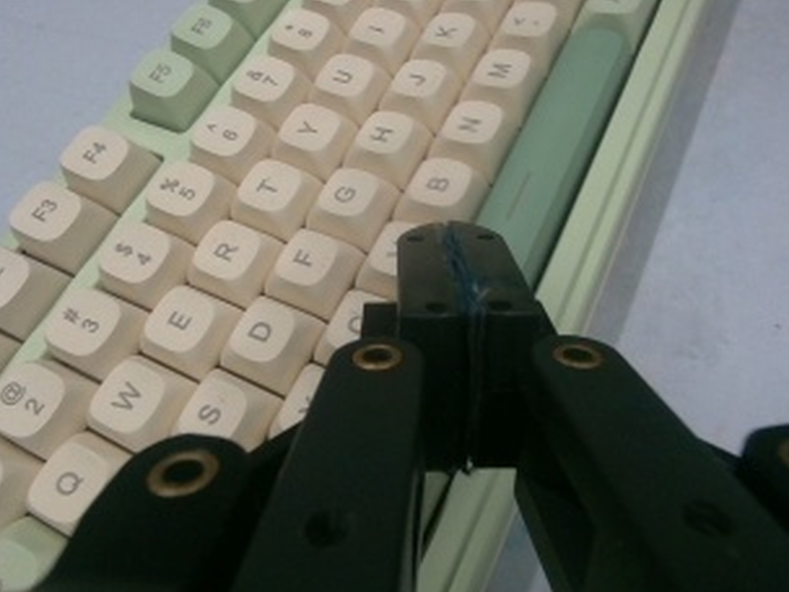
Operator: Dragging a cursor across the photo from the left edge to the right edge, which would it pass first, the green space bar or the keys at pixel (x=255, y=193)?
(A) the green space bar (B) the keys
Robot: (B) the keys
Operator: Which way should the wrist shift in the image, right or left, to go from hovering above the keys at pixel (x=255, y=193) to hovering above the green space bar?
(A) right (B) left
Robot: (A) right
